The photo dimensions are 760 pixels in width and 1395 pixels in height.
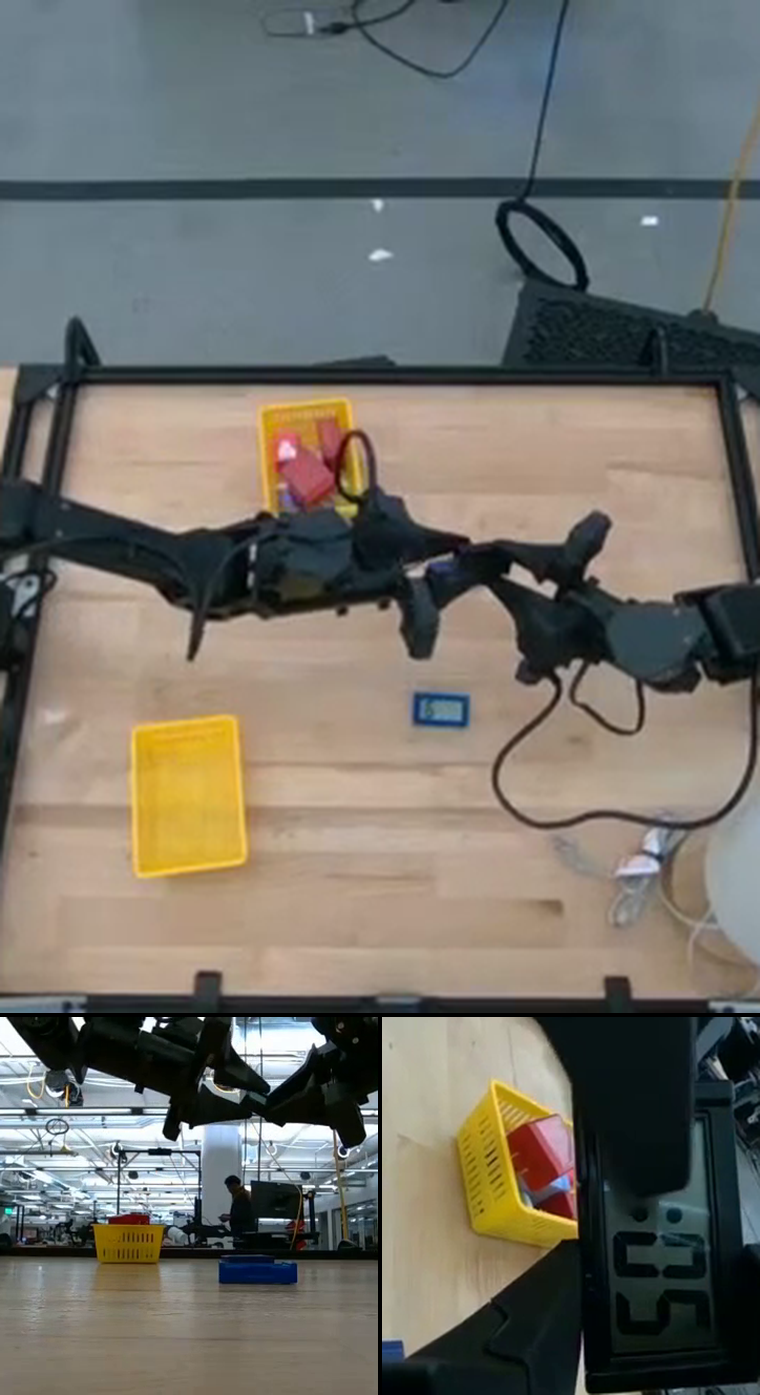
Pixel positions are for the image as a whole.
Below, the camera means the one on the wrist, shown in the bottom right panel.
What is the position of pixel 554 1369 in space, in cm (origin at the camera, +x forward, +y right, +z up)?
(7.5, -0.2, -2.4)

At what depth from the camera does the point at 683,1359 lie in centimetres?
10.0

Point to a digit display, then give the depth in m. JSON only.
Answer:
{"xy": [659, 1281], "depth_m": 0.101}

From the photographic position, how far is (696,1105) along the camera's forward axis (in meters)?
0.10

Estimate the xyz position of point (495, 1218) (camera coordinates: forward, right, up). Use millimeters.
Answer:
(350, -51, -8)

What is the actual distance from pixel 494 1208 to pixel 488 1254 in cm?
4.1

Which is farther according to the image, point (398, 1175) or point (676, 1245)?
point (398, 1175)

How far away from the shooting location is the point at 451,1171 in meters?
0.38

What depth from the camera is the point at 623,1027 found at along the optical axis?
0.08 m

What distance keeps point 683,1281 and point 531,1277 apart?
3.3 centimetres

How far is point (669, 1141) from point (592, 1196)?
22 mm

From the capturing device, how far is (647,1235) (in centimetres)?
10.1

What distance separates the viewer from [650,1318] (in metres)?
0.10

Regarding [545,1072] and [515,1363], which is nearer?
[515,1363]

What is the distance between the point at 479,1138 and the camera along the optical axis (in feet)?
1.23

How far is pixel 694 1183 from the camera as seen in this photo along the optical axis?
0.333ft

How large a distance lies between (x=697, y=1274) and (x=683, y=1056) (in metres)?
0.04

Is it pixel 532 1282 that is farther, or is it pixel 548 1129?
pixel 548 1129
